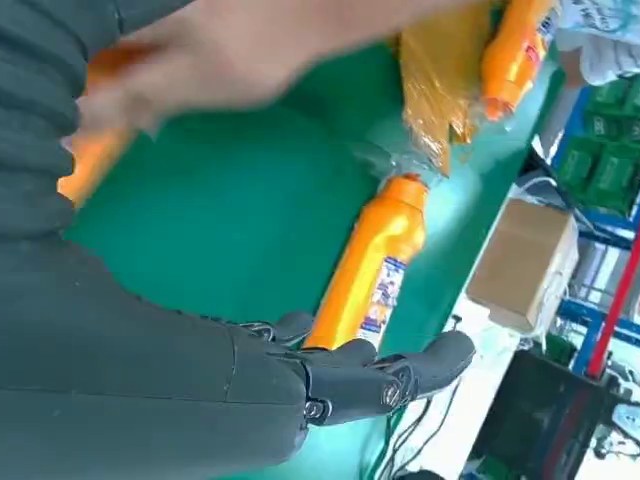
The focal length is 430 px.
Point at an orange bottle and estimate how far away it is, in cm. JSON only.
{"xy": [390, 232], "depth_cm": 44.2}
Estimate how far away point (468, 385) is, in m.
0.963
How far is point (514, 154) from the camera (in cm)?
76.5
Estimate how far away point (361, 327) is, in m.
0.438
